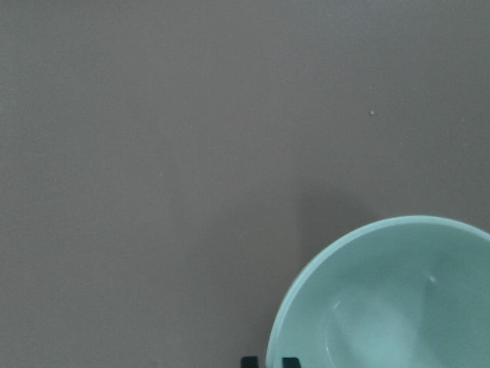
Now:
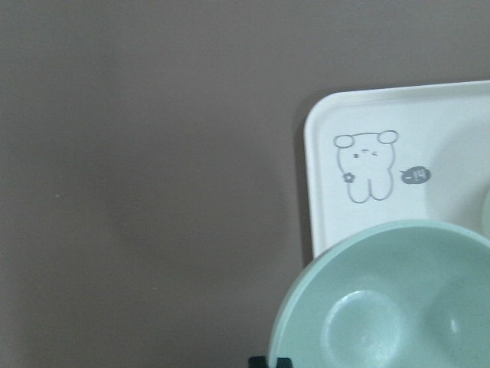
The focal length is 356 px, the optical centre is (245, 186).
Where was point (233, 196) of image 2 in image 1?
out of view
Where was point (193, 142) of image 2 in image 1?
out of view
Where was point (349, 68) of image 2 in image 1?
out of view
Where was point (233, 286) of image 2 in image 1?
out of view
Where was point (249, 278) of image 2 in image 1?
out of view
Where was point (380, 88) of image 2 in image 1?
out of view
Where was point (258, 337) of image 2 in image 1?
out of view
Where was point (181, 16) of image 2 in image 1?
out of view
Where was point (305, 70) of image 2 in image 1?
out of view
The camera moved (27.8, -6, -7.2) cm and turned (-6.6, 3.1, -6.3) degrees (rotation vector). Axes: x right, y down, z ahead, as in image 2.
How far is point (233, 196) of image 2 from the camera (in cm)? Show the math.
Match in image 1: out of view, so can't triangulate
Estimated depth ~ 30.8 cm
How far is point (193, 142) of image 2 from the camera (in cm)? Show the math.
Match in image 1: out of view, so can't triangulate
Estimated depth ~ 30.4 cm
